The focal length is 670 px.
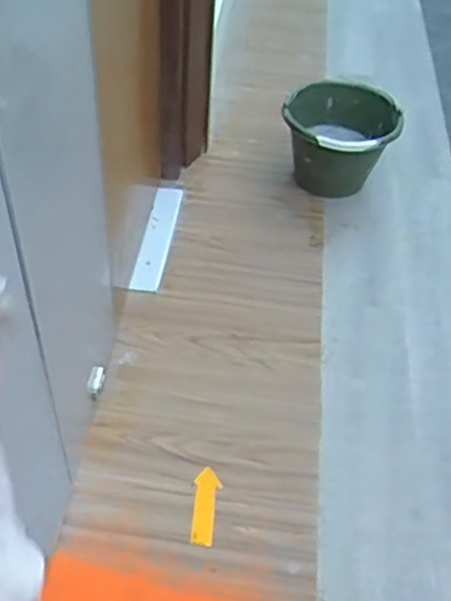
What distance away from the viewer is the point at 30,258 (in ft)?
3.215

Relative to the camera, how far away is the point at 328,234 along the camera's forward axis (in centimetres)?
134.8

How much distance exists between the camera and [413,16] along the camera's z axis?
2001mm

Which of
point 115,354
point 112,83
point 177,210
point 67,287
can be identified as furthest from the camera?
point 177,210

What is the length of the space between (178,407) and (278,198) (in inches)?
22.39

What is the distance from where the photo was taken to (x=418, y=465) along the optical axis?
1.031 meters

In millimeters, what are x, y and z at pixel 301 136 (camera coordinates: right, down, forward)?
(150, -324, 1325)

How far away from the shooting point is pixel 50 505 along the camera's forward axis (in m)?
0.903

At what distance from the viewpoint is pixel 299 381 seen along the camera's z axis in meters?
1.112

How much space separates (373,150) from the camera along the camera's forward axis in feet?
4.286

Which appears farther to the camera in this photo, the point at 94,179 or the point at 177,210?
the point at 177,210

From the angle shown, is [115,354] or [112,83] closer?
[115,354]

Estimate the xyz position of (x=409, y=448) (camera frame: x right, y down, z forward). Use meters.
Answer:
(0.287, 0.231, 1.050)

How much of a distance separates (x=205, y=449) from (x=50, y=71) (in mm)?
579

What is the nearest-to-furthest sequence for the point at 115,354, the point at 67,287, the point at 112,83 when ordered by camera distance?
the point at 67,287
the point at 115,354
the point at 112,83

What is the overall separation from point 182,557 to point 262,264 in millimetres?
586

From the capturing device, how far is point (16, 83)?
79.8cm

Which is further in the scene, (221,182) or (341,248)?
(221,182)

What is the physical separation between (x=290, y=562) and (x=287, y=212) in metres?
0.734

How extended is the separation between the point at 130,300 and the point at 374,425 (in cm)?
47.9

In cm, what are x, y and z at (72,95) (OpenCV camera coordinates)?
(-19.0, -25.4, 81.9)

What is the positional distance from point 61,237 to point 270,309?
41.4cm

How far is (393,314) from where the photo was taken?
120.8 centimetres
